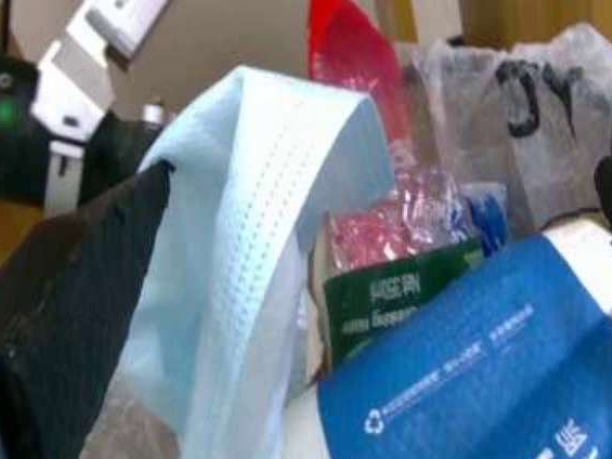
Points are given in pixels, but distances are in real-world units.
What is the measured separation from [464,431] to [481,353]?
2.0cm

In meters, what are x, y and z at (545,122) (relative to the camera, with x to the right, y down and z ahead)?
(0.115, -0.039, 0.244)

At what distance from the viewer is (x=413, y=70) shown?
0.938ft

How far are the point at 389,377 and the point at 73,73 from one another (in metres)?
0.18

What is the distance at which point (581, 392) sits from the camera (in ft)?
0.51

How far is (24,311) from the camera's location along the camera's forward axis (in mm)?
82

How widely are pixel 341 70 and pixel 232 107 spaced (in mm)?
152

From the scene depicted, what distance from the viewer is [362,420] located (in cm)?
17.4

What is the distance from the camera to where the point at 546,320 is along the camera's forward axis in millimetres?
170

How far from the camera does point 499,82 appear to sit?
0.856 feet

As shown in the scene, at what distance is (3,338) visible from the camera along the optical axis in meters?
0.08

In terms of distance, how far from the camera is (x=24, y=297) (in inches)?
3.32

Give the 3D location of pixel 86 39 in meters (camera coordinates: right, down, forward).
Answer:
(-0.104, -0.068, 0.252)

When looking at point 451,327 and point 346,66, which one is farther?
point 346,66

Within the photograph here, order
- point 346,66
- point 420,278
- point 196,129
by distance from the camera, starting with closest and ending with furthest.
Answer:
point 196,129 < point 420,278 < point 346,66

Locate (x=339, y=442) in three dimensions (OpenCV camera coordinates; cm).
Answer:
(1.1, 5.1, 17.4)

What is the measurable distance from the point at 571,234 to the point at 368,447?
94 mm

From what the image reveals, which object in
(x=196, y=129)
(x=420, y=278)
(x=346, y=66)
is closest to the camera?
(x=196, y=129)

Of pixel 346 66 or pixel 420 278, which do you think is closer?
pixel 420 278

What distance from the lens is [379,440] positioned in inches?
6.68

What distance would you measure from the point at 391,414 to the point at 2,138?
191 millimetres

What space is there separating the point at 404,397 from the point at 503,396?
1.22 inches

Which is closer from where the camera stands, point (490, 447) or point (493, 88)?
point (490, 447)
